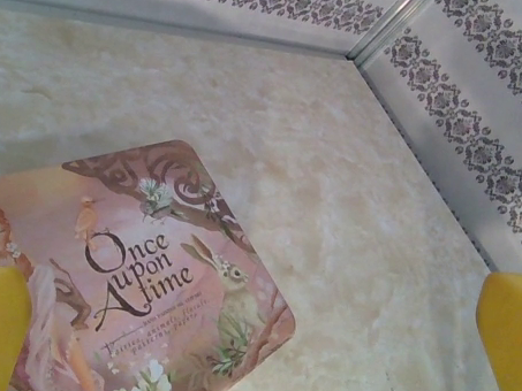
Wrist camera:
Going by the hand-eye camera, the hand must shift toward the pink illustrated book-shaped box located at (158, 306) down.
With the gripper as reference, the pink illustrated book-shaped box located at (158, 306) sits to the left.
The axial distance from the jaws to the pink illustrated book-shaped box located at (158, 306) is 13.7 cm.
